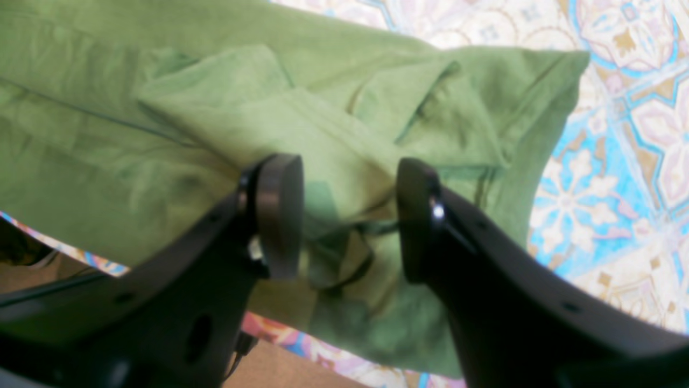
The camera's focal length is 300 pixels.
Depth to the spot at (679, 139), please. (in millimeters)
In camera coordinates, the spot at (679, 139) has a depth of 175 millimeters.

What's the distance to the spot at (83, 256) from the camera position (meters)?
The spot at (83, 256) is at a depth of 0.20 meters.

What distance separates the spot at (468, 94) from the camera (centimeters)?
The spot at (468, 94) has a depth from the camera of 16 centimeters.

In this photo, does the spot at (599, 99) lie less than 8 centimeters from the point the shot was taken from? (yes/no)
no

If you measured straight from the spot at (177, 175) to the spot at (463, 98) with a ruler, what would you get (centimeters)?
Straight-line distance, the spot at (177, 175) to the spot at (463, 98): 17 centimeters.

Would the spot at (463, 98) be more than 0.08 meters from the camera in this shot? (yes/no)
yes

